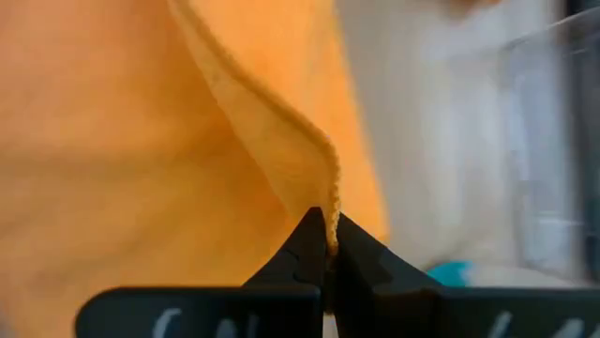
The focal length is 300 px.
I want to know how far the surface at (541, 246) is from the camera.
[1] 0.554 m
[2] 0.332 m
[2] 0.332 m

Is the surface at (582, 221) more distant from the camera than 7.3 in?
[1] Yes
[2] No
[1] Yes

